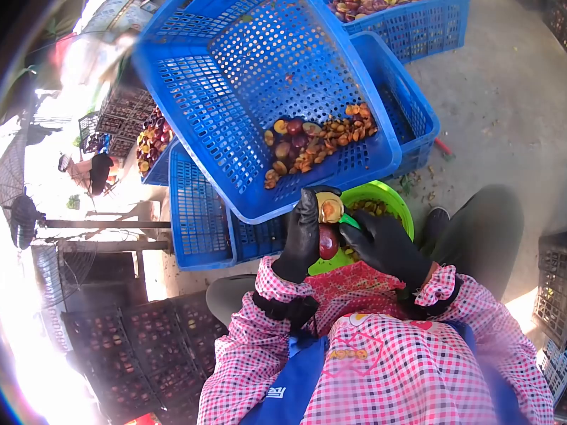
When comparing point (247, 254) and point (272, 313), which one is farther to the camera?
point (247, 254)

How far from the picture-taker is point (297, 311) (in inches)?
13.76

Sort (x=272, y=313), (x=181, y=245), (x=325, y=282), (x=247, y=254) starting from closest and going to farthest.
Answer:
(x=272, y=313) → (x=325, y=282) → (x=247, y=254) → (x=181, y=245)

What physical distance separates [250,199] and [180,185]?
523 millimetres

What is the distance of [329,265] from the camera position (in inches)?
23.04

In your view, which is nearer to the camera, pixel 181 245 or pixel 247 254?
pixel 247 254

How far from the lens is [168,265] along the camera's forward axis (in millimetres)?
1325

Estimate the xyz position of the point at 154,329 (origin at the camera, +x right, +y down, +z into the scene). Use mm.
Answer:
(-591, 499, 735)

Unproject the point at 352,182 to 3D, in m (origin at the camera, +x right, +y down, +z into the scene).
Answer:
(0.121, -0.053, 0.371)

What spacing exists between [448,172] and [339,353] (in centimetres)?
66.2

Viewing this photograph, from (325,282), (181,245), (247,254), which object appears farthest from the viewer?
(181,245)

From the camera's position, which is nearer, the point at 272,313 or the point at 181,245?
the point at 272,313

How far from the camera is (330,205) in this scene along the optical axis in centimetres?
31.9

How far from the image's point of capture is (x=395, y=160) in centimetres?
31.8

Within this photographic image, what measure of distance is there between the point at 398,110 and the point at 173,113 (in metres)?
0.689

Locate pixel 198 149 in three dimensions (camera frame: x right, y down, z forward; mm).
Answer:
(-188, -135, 435)

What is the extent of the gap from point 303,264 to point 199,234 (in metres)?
0.707

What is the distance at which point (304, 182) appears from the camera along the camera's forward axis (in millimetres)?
496

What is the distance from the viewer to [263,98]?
603mm

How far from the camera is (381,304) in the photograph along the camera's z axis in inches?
13.04

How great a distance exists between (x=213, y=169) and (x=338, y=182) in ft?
0.881

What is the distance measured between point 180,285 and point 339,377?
4.463 ft

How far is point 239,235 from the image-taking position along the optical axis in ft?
2.127
